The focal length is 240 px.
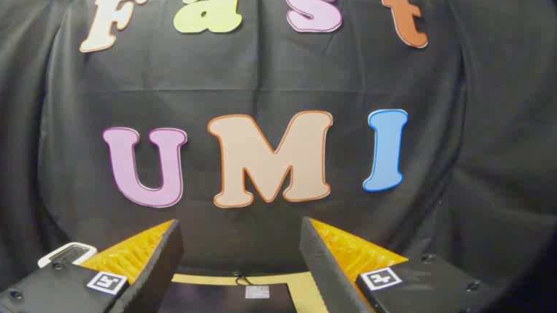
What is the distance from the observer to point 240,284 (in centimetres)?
67.4

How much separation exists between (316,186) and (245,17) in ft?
2.12

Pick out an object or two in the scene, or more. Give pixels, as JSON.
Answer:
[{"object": "table", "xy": [316, 311]}]

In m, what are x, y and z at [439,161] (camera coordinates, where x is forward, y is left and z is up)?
(0.767, -0.626, -0.047)

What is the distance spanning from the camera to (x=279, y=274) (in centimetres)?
74.1

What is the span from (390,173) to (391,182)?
0.04 m

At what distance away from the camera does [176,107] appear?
62.9 cm

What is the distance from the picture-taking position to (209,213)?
67.4 centimetres

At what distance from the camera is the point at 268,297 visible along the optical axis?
16.98 inches

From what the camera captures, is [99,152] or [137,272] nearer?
[137,272]

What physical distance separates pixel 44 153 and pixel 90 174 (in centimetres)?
26.4

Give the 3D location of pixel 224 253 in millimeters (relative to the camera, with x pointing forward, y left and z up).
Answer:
(701, 160, -369)

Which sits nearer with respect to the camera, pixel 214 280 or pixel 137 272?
pixel 137 272

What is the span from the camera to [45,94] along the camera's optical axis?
0.55m

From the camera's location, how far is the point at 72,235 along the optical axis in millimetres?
625

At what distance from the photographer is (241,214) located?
685mm

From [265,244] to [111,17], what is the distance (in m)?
1.09

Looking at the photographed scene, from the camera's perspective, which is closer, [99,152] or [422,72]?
[99,152]
